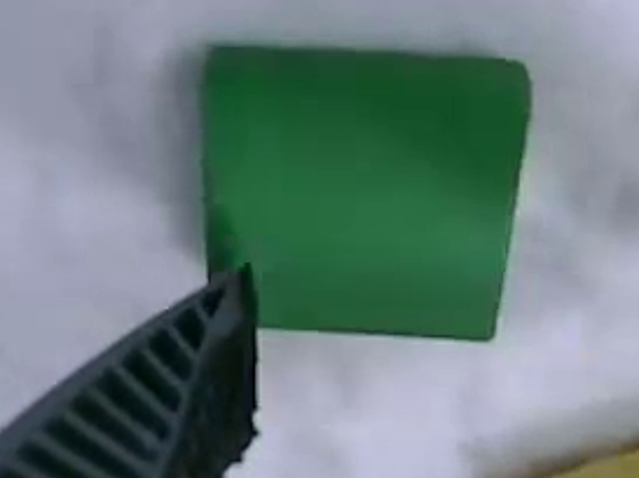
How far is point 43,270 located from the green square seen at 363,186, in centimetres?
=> 4.8 centimetres
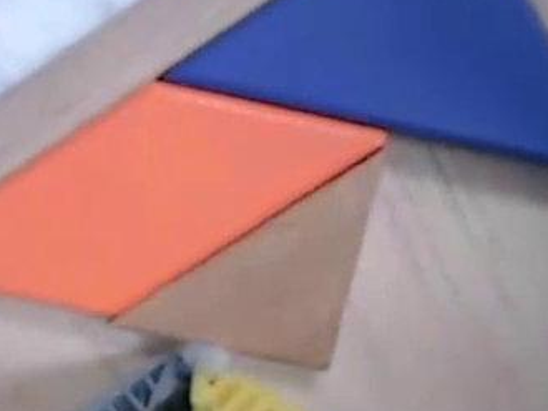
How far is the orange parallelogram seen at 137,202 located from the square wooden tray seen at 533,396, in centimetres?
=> 7.3 centimetres
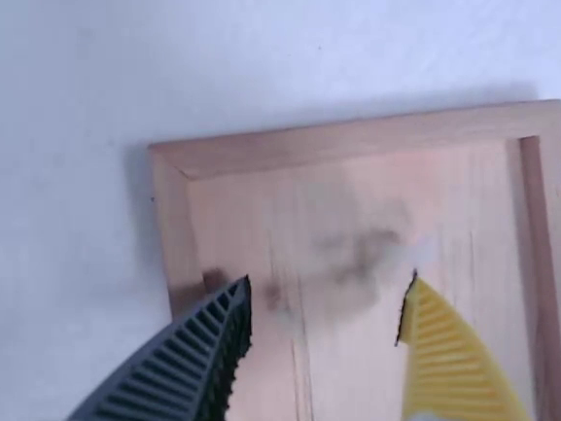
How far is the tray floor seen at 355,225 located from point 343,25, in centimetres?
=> 5.8 centimetres
